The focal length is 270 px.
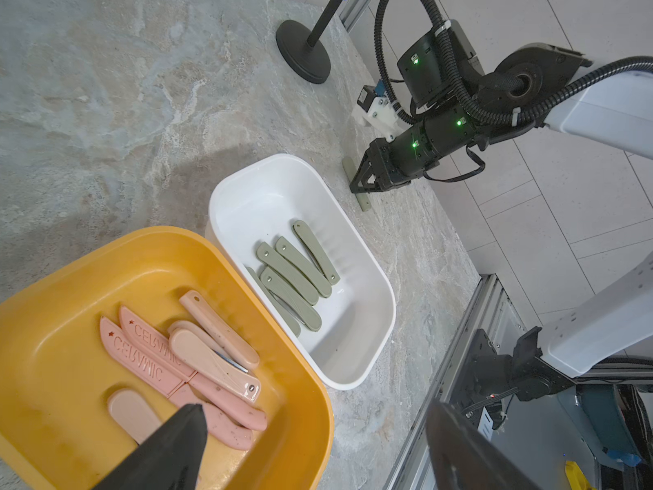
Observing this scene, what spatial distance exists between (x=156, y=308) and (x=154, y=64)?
0.898ft

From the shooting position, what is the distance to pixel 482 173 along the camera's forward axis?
0.643 metres

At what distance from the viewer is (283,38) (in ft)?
1.561

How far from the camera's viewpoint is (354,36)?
693 mm

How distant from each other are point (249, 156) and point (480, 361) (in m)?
0.503

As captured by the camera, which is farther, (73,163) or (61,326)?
(73,163)

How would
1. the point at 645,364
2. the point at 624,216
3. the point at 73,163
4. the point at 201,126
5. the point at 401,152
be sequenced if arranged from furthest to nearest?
1. the point at 645,364
2. the point at 624,216
3. the point at 401,152
4. the point at 201,126
5. the point at 73,163

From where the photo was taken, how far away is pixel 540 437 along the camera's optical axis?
1.904 ft

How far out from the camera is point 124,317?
222 mm

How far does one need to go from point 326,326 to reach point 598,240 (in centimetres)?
60.3

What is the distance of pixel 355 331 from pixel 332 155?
0.275 meters

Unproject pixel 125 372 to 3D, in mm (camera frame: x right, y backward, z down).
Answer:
(-165, -218, 98)

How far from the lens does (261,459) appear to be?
0.830 ft

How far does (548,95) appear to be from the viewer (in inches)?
10.40

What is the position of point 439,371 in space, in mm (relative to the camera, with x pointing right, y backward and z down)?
(191, -465, 203)

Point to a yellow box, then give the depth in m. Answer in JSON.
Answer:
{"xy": [64, 272], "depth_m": 0.171}

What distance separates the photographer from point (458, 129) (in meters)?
0.318

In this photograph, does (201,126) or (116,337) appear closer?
(116,337)

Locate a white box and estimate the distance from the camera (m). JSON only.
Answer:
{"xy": [276, 191], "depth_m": 0.369}
